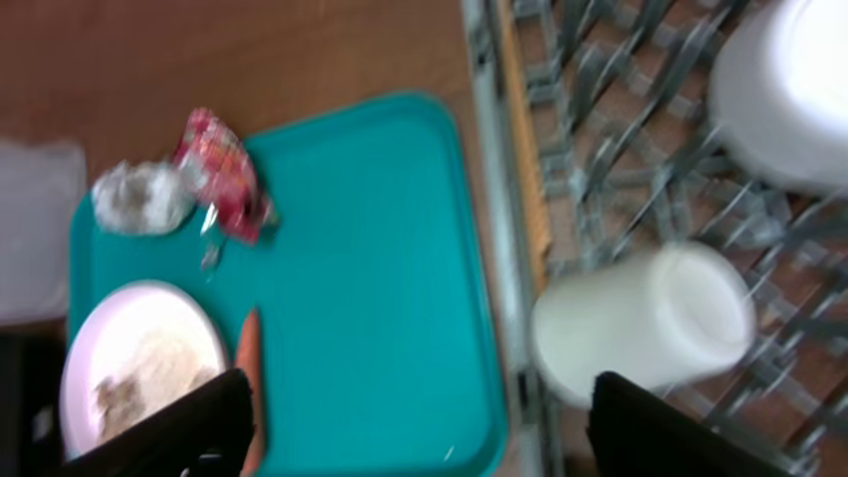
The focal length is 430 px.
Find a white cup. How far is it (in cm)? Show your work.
Pixel: (649, 318)
Opposite edges: (534, 360), (746, 291)
Size in pixels = √((746 − 534)² + (360 − 291)²) = 223 px
True size ≈ 10.1 cm
Depth = focal length × true size / size in pixels = 430 × 10.1 / 223 = 19.5 cm
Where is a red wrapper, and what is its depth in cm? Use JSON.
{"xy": [213, 163], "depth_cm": 38.0}
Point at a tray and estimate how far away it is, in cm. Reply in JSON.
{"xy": [363, 285], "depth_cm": 35.2}
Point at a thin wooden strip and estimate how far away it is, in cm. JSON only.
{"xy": [537, 223], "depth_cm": 29.4}
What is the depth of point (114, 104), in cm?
47.3
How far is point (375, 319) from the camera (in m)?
0.345
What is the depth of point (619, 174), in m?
0.298
